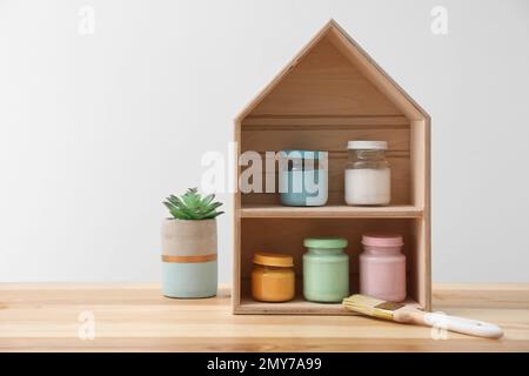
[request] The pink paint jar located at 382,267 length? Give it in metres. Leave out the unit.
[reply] 0.09
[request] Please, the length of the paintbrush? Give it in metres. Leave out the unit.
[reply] 0.20
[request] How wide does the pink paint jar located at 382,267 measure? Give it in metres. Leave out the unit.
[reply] 0.06
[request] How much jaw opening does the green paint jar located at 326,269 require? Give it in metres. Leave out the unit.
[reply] 0.06
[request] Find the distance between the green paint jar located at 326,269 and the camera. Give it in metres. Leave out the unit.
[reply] 1.32
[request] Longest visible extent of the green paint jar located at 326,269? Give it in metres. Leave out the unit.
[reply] 0.08
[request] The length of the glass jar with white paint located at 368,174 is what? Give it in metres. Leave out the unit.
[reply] 0.08
